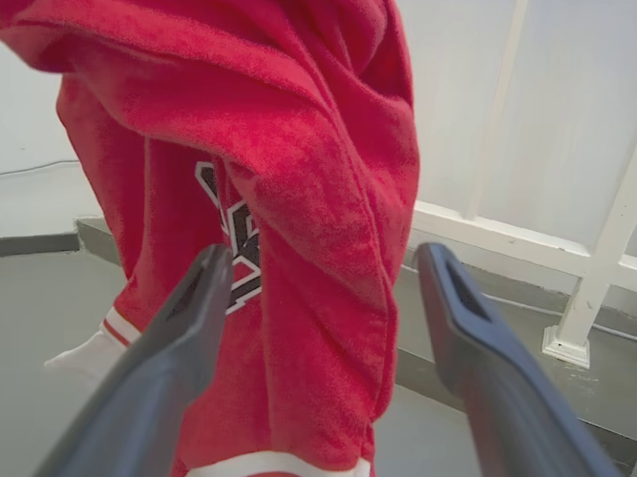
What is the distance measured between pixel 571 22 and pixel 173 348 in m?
0.949

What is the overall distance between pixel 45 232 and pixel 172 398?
1.139m

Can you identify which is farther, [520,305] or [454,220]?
[520,305]

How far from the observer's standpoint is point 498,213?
997 mm

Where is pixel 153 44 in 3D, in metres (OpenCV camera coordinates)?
(-0.035, -0.041, 0.096)

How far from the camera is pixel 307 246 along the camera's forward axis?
0.119 metres

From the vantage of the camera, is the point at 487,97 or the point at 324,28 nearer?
the point at 324,28

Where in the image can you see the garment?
[232,51]

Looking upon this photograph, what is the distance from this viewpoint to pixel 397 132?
13.5cm

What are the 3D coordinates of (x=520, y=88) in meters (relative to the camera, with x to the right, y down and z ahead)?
(0.382, -0.285, 0.881)

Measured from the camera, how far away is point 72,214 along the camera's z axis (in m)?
1.042

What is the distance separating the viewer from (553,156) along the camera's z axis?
0.907 metres

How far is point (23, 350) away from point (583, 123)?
1071 mm

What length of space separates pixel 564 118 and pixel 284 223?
0.920 m

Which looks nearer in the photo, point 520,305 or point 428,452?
point 428,452

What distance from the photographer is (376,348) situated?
0.150m

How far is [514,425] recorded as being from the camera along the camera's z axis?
6.8 centimetres

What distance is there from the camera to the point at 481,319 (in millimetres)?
88
